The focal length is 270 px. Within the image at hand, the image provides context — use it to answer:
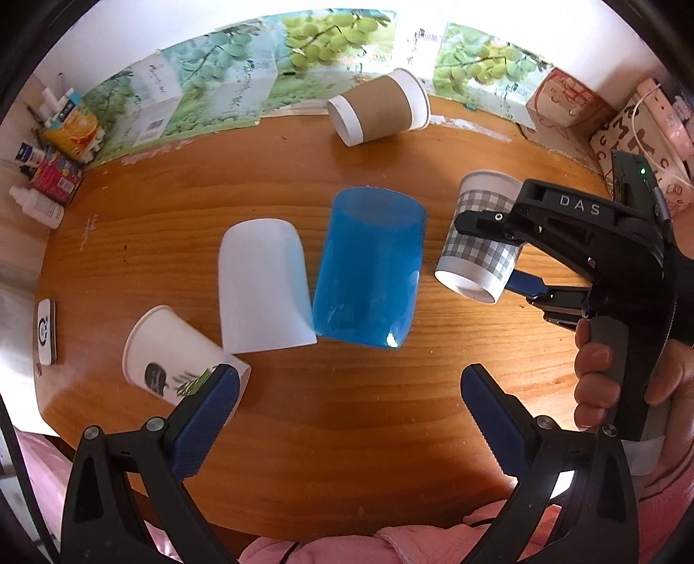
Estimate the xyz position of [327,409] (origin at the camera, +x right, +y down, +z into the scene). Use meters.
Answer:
(-0.016, 0.095, 0.196)

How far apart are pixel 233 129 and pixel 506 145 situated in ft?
1.070

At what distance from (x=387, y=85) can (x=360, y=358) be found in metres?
0.238

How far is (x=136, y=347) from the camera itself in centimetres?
13.5

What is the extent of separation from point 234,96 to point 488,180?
1.049 ft

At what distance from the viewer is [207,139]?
24.6 cm

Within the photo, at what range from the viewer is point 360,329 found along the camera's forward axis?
0.158 metres

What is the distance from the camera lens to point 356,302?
15.8 cm

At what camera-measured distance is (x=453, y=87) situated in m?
0.263

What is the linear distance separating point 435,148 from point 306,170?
137mm

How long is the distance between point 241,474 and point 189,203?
0.878ft

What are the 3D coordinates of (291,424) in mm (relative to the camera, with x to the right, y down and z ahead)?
(-46, 109, 193)

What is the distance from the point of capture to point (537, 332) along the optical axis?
0.682 feet

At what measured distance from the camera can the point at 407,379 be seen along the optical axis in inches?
7.92

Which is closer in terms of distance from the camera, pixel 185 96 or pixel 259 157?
pixel 259 157

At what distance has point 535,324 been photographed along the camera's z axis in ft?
0.687

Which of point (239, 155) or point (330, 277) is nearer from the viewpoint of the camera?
point (330, 277)

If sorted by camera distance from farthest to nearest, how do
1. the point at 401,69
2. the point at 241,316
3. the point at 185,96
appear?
the point at 185,96
the point at 401,69
the point at 241,316

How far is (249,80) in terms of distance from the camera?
263 millimetres

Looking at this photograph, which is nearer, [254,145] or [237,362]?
[237,362]

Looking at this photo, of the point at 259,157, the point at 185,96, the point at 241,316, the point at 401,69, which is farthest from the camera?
the point at 185,96

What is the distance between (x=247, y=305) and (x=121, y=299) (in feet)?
0.624

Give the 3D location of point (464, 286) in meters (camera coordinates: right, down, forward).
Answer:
(0.091, -0.003, 0.193)
